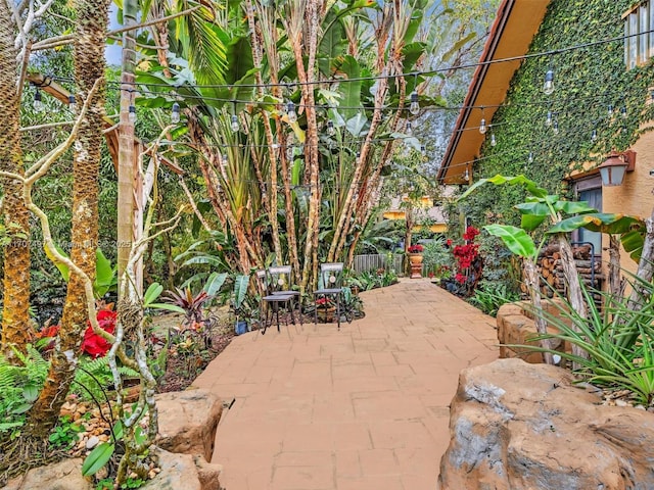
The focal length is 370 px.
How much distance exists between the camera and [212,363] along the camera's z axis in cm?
389

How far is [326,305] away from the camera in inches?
227

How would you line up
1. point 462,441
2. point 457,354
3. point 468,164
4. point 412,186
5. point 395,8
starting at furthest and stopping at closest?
point 412,186 > point 468,164 > point 395,8 > point 457,354 > point 462,441

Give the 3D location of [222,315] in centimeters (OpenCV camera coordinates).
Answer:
(-191, 130, 681)

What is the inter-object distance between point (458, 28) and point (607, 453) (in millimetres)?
12398

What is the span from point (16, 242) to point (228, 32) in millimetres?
4623

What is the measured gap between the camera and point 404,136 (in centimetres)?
541

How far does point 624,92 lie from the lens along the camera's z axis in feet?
14.0

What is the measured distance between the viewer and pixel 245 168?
5688mm

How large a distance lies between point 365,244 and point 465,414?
362 inches

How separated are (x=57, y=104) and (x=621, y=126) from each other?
775cm

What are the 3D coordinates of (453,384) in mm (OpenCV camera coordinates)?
(1070, 1182, 3162)

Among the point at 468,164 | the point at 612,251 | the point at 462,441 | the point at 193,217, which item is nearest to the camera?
the point at 462,441

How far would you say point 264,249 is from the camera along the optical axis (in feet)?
21.0

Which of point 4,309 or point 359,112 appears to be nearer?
point 4,309

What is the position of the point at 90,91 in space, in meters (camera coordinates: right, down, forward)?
(-1.00, -0.65, 1.58)

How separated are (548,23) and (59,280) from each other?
8492 millimetres

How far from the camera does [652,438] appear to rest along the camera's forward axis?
4.63 ft

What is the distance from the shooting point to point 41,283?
228 inches

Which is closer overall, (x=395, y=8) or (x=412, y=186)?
(x=395, y=8)

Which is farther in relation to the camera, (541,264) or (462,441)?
(541,264)

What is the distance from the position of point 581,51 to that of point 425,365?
479cm

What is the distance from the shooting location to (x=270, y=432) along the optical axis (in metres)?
2.46
